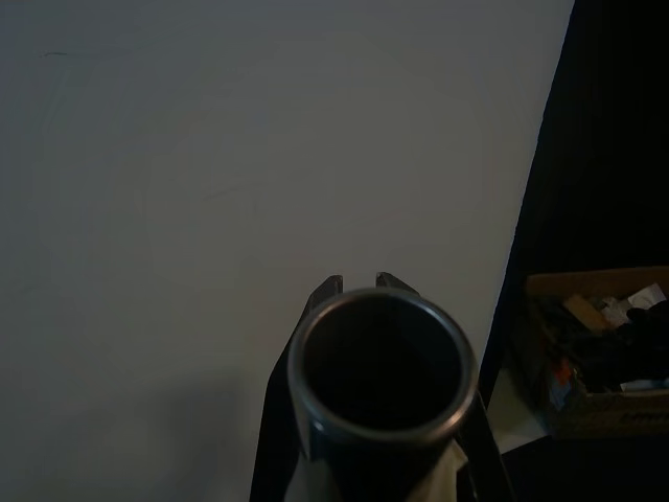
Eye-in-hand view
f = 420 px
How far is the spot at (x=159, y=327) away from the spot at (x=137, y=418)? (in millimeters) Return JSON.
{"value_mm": 114}
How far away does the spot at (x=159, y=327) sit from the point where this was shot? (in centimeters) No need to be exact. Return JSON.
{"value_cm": 34}
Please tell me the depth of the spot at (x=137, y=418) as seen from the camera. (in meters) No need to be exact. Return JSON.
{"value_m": 0.39}
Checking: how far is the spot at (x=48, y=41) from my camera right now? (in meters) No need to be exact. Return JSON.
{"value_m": 0.21}
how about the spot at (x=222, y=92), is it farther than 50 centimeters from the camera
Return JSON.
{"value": false}
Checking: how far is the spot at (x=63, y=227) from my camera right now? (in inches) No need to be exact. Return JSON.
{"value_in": 10}
